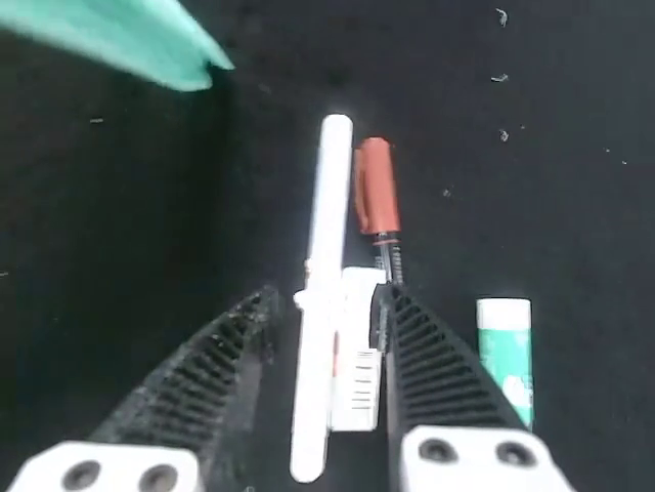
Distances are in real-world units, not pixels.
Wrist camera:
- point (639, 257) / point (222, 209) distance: 0.198m
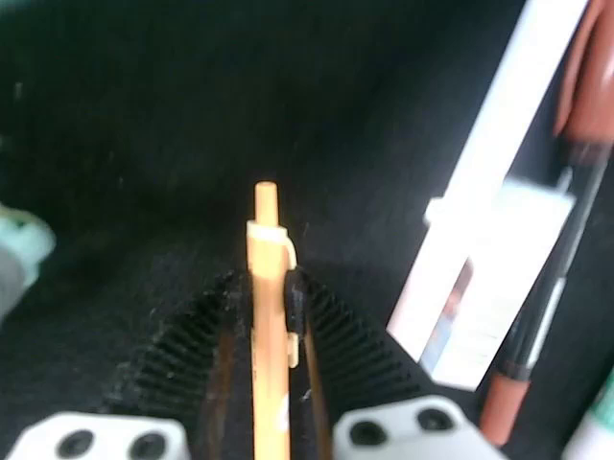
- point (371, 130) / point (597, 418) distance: 0.122m
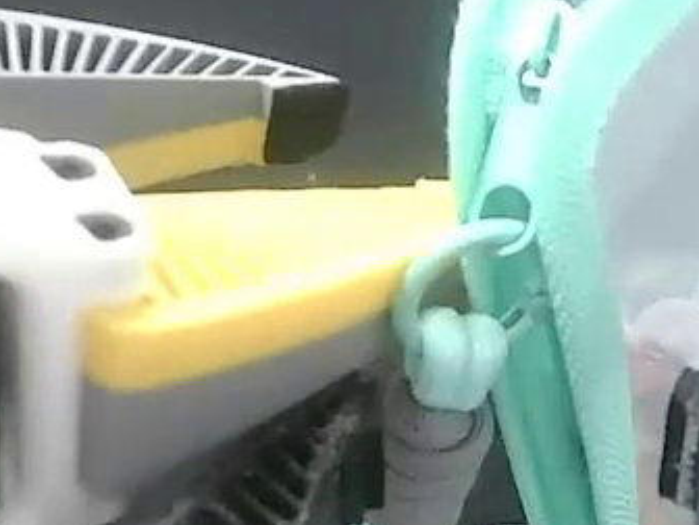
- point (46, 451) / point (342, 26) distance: 0.355m
